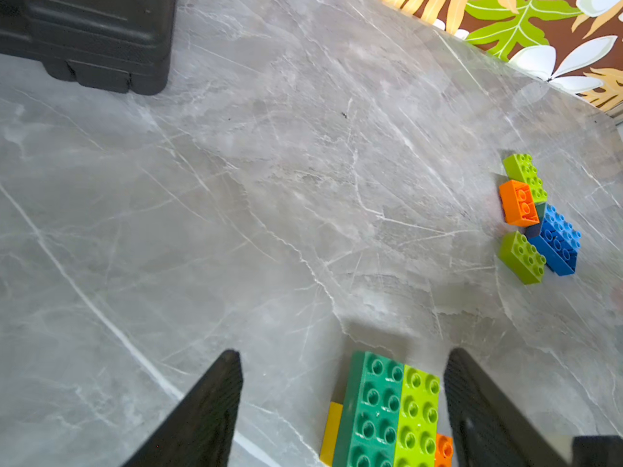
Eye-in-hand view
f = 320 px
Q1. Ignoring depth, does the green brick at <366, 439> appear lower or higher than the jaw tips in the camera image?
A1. lower

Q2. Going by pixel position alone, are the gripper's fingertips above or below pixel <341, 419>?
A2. above

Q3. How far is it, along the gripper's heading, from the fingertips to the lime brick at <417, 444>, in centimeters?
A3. about 5.4 centimeters

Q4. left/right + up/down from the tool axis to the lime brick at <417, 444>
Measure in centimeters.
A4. right: 4.8 centimeters; down: 14.6 centimeters

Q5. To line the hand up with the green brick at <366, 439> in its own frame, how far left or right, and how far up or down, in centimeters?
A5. right: 1.4 centimeters; down: 12.9 centimeters

